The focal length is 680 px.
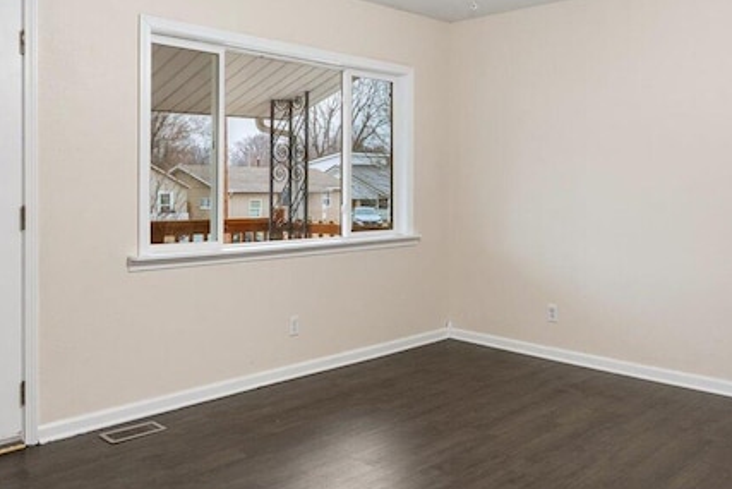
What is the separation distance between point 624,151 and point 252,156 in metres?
2.43

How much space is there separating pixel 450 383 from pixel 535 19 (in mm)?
2646

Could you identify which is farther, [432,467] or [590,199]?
[590,199]

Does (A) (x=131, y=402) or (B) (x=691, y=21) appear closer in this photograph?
(A) (x=131, y=402)

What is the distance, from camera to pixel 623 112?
4.58 meters

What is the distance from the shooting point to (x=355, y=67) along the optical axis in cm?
473

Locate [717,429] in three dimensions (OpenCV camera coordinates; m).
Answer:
(1.77, 0.93, 3.65)

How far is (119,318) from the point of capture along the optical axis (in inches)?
135

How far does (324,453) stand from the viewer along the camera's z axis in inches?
124

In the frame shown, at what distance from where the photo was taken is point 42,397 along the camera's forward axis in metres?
3.16

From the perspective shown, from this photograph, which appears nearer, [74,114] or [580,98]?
[74,114]

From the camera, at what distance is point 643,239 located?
454cm

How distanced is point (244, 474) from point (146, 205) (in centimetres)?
149

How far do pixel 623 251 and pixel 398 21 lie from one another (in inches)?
88.2

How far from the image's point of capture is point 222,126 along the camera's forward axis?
3.97 m

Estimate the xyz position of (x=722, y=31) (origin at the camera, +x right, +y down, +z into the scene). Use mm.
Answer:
(2097, -1260, 4149)

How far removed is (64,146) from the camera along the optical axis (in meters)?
3.17

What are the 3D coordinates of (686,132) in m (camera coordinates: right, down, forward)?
(1.96, -0.69, 4.32)

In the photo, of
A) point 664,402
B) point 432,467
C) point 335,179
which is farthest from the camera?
point 335,179

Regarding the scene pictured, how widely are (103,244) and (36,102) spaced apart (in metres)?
0.76

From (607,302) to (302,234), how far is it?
209 cm

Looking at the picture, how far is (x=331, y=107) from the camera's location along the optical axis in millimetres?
4744

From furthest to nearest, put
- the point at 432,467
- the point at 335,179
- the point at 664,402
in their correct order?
the point at 335,179 > the point at 664,402 > the point at 432,467
